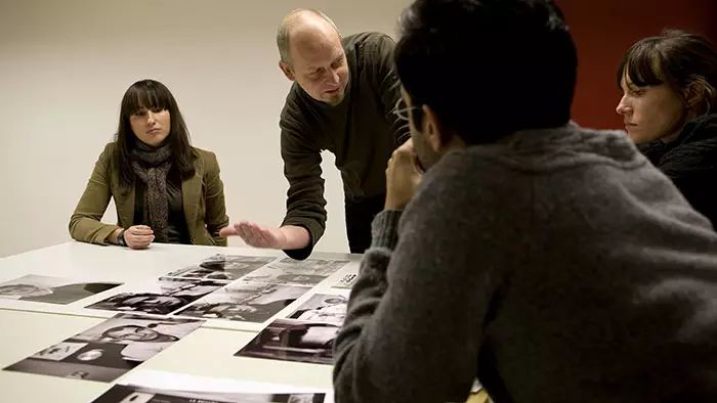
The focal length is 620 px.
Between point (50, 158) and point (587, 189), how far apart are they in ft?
12.2

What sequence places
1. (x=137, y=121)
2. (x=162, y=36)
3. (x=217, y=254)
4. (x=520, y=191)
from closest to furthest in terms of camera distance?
1. (x=520, y=191)
2. (x=217, y=254)
3. (x=137, y=121)
4. (x=162, y=36)

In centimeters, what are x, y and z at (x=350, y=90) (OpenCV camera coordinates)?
(-2, -32, 177)

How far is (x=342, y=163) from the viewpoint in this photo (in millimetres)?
1931

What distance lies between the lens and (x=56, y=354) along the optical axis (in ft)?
3.65

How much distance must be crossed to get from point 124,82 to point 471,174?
3289 millimetres

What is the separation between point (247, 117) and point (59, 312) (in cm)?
206

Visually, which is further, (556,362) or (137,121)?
(137,121)

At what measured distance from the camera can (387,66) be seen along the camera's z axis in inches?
68.9

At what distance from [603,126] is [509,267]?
236cm

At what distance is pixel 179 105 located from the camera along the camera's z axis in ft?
11.1

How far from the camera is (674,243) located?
2.01 feet

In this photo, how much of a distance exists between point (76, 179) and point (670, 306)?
3655 millimetres

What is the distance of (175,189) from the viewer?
242 cm

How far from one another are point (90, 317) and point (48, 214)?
278 centimetres

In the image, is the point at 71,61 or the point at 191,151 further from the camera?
the point at 71,61

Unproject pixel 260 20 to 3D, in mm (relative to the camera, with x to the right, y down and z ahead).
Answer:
(-504, -931, 3178)

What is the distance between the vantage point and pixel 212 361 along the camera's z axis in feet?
3.54

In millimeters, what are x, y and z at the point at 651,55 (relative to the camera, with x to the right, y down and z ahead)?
(686, -341, 1443)

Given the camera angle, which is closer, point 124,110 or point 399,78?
point 399,78

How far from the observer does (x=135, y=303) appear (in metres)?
1.40

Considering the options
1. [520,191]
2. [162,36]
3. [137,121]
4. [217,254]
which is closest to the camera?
[520,191]

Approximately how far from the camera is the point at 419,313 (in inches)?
23.3
